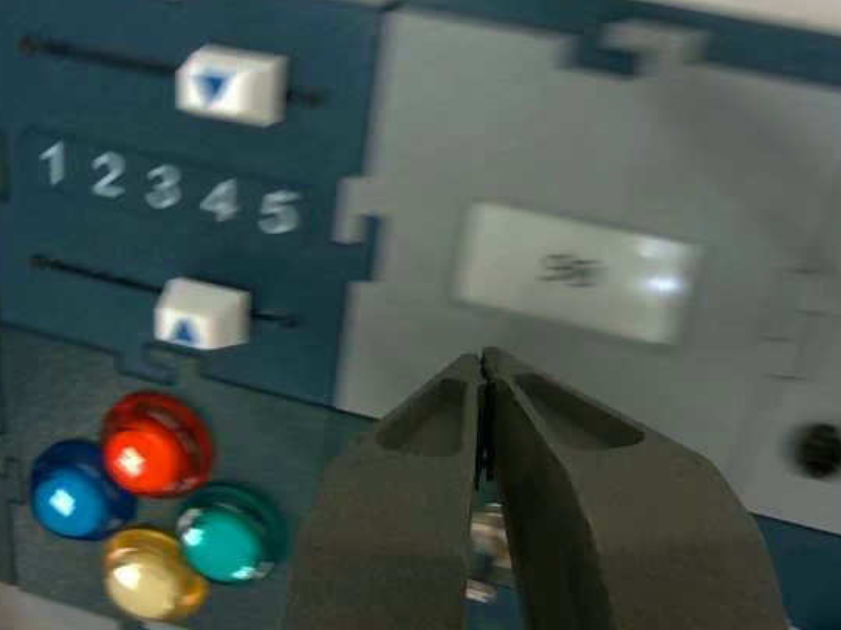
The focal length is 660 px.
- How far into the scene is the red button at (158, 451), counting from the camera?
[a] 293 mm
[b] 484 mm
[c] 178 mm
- [c]
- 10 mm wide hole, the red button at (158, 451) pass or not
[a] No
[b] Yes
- [a]
